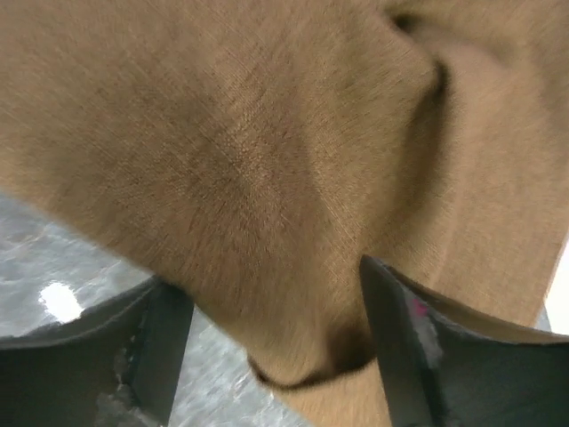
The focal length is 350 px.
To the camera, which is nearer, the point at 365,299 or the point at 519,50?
the point at 365,299

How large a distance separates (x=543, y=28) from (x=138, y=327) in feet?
0.792

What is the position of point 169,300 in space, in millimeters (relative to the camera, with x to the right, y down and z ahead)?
(-37, 28, 112)

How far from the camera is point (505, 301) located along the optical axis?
0.207 meters

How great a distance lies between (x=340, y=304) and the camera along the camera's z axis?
0.507ft

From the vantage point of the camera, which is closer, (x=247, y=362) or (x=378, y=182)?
(x=378, y=182)

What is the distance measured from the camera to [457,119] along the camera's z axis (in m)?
0.145

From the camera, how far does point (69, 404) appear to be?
0.062 m

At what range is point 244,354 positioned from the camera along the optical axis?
180 millimetres

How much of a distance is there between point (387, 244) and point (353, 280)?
0.074 feet

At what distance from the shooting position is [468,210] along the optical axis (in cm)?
17.7

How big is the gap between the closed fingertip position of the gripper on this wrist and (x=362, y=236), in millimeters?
39

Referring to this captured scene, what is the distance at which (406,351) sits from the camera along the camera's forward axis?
96mm

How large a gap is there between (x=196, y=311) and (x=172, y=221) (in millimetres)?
78

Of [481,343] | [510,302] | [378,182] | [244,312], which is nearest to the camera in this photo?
[481,343]

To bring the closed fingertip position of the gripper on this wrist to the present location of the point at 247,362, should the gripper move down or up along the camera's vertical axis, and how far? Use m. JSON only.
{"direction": "down", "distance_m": 0.056}

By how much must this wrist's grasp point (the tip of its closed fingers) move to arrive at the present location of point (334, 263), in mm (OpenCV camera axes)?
(24, 0, 1)

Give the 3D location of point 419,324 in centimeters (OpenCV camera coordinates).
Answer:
(3.4, 2.8, 8.7)

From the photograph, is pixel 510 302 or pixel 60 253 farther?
pixel 510 302

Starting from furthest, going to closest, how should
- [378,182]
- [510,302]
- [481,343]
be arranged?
[510,302] > [378,182] > [481,343]

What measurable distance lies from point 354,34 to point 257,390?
175 millimetres

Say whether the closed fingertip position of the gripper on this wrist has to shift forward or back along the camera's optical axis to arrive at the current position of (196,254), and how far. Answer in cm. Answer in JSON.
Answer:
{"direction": "back", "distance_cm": 3.6}

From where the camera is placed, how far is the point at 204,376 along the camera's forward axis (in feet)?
0.575

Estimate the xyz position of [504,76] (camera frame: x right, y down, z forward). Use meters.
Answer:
(0.113, -0.070, 0.175)

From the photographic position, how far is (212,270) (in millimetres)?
116

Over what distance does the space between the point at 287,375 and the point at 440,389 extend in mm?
81

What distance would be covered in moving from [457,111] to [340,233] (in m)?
0.071
